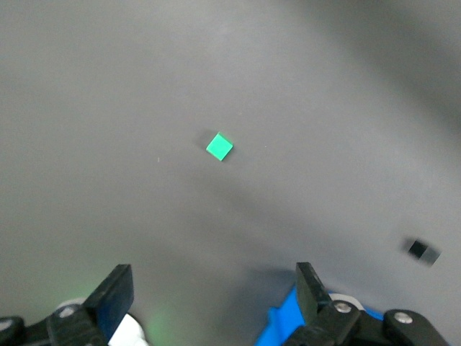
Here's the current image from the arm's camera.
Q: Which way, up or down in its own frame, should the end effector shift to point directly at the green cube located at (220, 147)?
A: To aim directly at the green cube located at (220, 147), the end effector must shift, in its own frame, up.
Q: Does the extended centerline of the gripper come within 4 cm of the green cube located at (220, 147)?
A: No.
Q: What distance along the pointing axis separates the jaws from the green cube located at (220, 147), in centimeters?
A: The green cube located at (220, 147) is 38.2 cm ahead.
